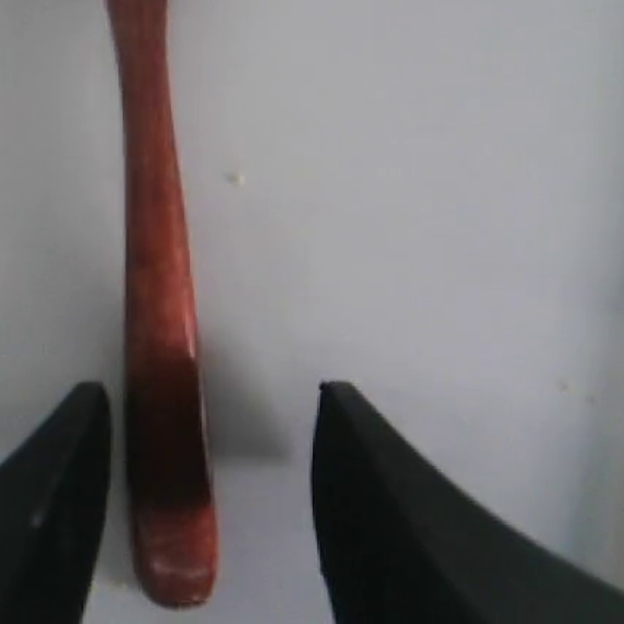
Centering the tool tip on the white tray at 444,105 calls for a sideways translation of 0.043 metres right.
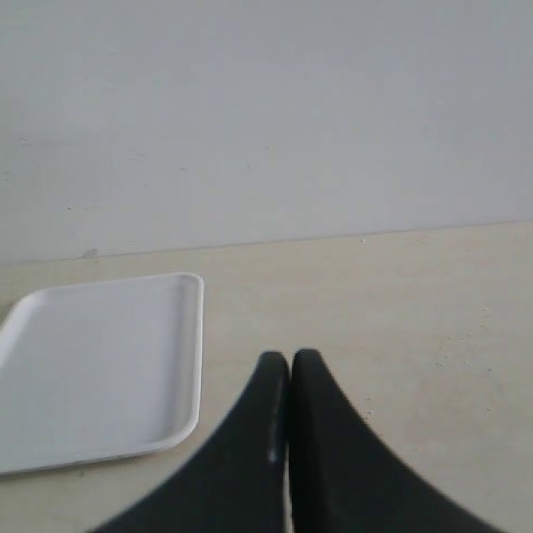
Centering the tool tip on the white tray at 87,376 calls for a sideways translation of 0.171 metres left.
